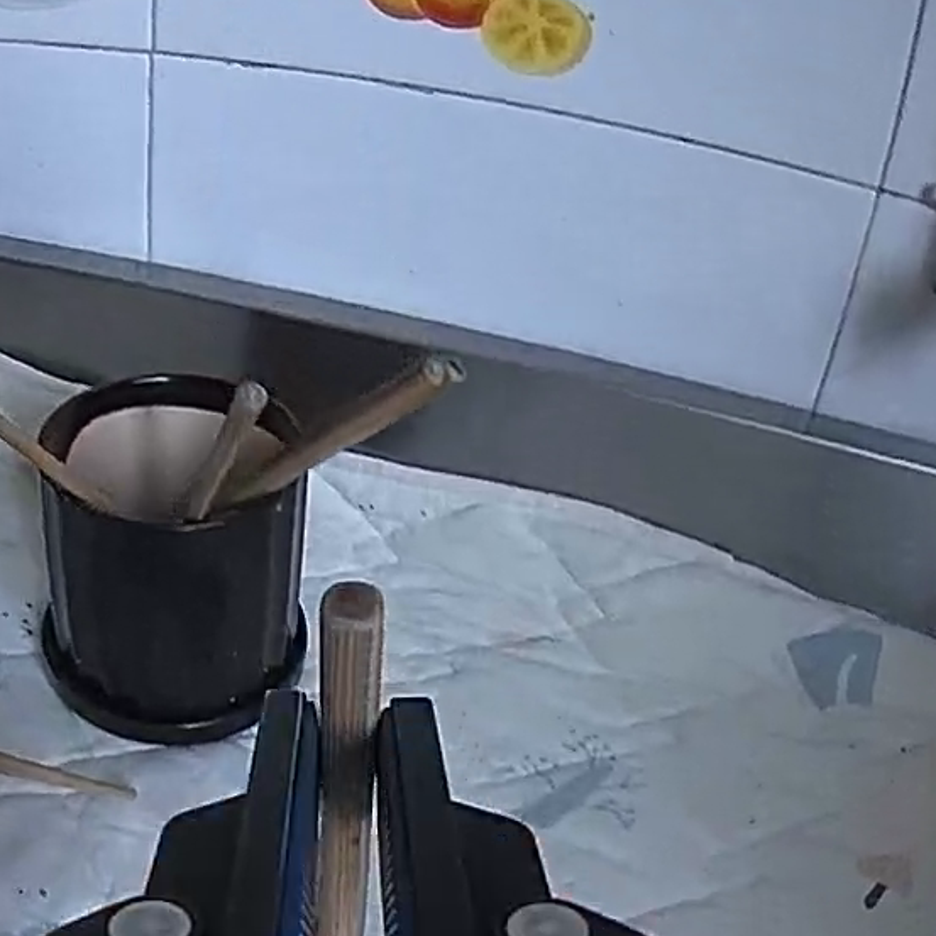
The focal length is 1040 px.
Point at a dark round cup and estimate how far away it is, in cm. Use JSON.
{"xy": [166, 633], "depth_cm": 37.2}
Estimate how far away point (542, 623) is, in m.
0.463
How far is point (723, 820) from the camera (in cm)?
37.5
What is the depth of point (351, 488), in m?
0.496
